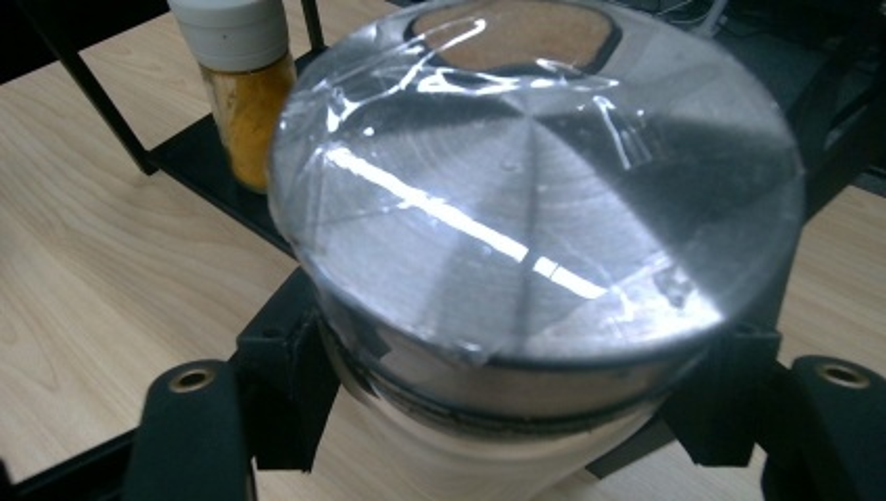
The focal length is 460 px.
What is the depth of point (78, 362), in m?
0.27
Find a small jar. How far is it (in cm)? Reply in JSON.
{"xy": [235, 32], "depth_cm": 24.1}
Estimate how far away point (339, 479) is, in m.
0.24
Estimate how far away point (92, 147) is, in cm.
38.1
